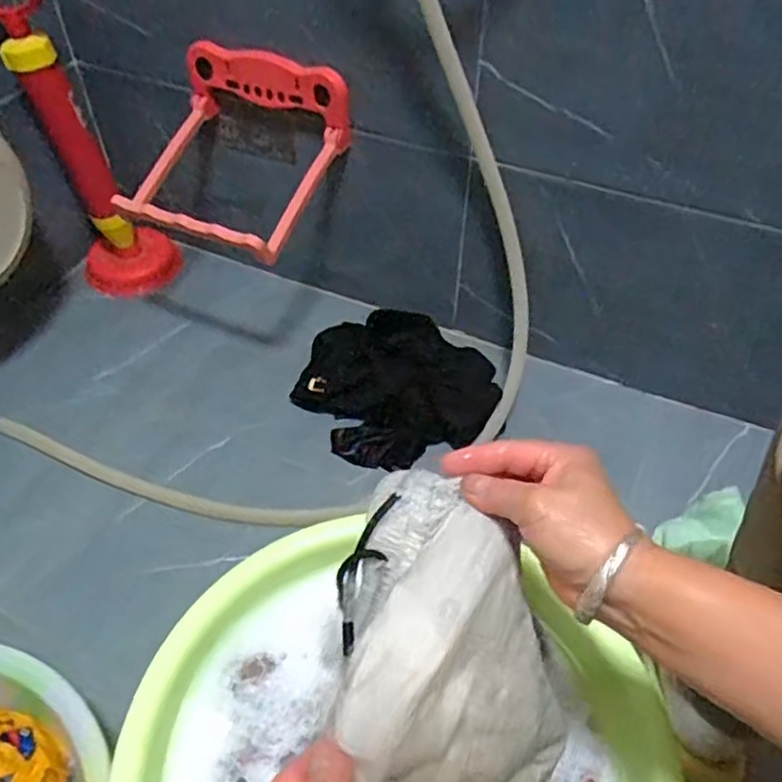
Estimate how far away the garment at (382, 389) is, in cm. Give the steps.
Edges: (289, 394), (502, 394)
Physical size ~ 28.0 cm
Size in the image = 502 - 289 = 213 px
Focal length ~ 700 px
Depth = focal length * physical size / size in the image = 700 * 28.0 / 213 = 92.0 cm
